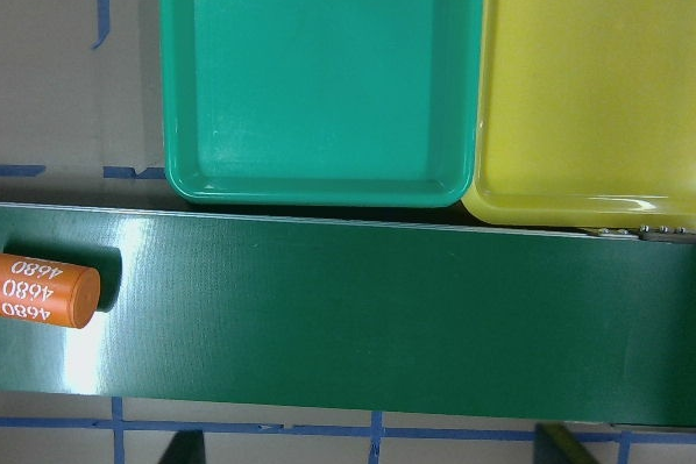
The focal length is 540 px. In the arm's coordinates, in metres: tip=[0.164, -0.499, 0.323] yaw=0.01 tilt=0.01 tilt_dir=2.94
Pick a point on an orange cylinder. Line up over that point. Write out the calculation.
Orange cylinder: pixel (6, 285)
Spot straight below the gripper: (345, 283)
Offset right in the picture ≈ -0.247 m
Offset up in the picture ≈ 0.007 m
Picture right, in the arm's axes = (cos(yaw), sin(yaw)) = (cos(0.01), sin(0.01)) = (1.000, 0.010)
Picture up, in the arm's axes = (-sin(yaw), cos(yaw)) = (-0.010, 1.000)
Move = offset right · picture right + offset up · picture up = -0.247 · (1.000, 0.010) + 0.007 · (-0.010, 1.000) = (-0.247, 0.005) m
New position = tip + move = (0.164, -0.499) + (-0.247, 0.005) = (-0.083, -0.494) m
Length of the move = √((-0.247)² + 0.005²) = 0.247 m
Lined up already (within 0.02 m)? 0.247 ≥ 0.02, so no
